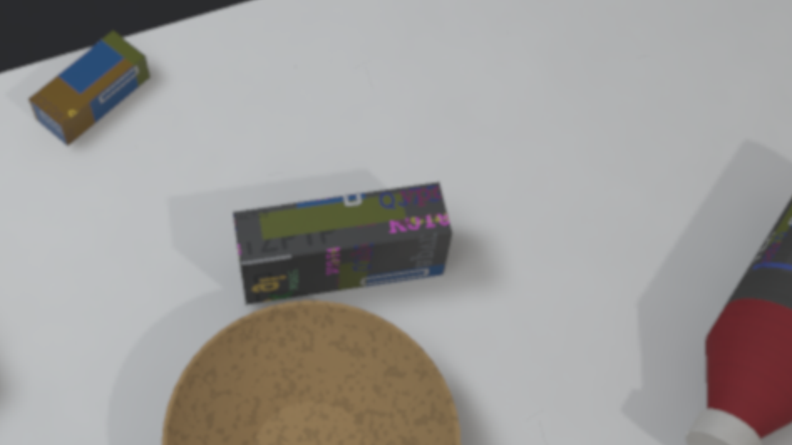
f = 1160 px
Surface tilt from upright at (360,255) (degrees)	1
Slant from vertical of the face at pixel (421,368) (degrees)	41
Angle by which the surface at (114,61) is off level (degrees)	0
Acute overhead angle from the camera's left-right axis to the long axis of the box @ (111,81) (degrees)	50
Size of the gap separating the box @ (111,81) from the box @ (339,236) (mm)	116
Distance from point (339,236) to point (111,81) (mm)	167
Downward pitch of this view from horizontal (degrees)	61
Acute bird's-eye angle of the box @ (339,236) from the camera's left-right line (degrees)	11
